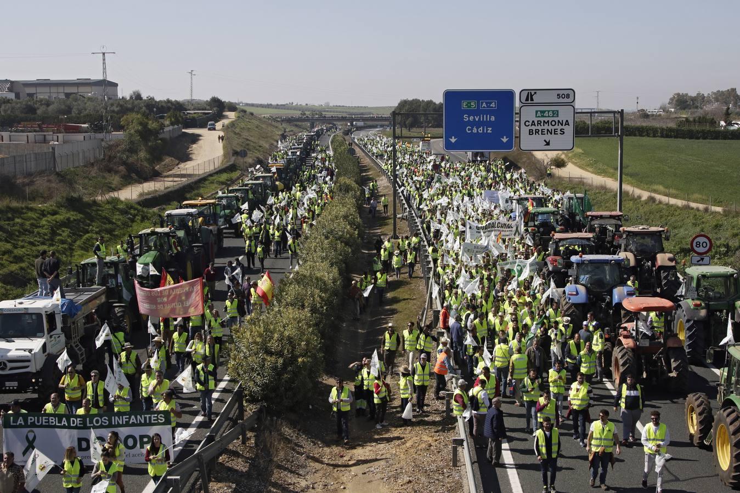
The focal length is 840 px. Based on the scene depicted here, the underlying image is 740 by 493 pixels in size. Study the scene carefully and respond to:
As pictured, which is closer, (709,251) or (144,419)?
(144,419)

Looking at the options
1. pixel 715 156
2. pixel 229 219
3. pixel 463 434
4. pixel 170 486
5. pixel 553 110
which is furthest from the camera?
pixel 715 156

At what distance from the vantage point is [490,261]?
24.8 m

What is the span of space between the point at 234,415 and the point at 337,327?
29.9 ft

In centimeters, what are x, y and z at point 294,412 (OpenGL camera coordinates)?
(-152, -336, -1694)

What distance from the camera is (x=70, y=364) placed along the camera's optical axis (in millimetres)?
15102

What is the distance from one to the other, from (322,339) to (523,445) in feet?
27.0

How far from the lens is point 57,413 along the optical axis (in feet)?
39.5

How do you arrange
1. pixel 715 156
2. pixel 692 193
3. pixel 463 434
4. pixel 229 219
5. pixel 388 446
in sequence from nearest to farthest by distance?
pixel 463 434
pixel 388 446
pixel 229 219
pixel 692 193
pixel 715 156

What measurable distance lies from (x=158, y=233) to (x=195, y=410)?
10972 millimetres

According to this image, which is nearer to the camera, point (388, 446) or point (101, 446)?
point (101, 446)

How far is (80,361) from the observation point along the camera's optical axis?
1786 centimetres

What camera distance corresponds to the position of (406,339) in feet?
59.7

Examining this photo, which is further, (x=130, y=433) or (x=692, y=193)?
(x=692, y=193)

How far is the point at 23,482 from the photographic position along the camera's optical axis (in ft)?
34.8

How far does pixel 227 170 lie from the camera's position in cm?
7831

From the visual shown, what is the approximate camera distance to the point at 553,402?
1280 centimetres

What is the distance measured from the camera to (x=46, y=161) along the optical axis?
52125mm

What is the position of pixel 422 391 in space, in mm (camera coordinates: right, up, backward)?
(1027, -2870, -16500)

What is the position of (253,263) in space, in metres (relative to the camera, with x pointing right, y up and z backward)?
(-4.51, -0.67, -32.50)

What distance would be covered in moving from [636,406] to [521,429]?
222cm

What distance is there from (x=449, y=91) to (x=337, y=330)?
30.4 feet

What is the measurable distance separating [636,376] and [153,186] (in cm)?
5162
